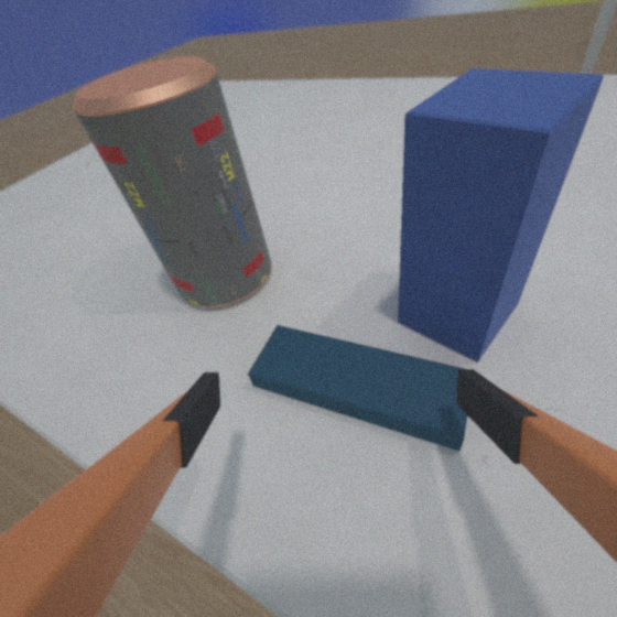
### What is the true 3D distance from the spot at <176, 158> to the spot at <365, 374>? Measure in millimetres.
128

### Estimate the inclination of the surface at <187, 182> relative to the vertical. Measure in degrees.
0

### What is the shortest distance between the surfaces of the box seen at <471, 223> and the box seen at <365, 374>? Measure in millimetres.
13

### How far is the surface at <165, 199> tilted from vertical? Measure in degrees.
0

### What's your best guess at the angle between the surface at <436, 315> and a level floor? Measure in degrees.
90

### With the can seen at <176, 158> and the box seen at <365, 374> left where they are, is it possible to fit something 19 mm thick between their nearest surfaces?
yes

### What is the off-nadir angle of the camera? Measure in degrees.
44

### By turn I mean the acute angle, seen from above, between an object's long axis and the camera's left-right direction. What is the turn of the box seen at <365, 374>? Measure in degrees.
23

